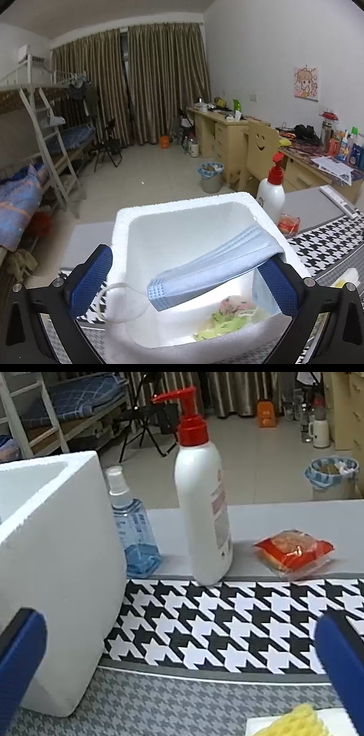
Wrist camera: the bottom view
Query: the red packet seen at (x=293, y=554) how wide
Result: 0.069 m, roughly.
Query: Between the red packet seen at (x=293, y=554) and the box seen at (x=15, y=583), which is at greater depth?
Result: The red packet lies farther out.
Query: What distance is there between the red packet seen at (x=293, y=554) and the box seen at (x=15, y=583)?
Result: Looks like 0.267 m.
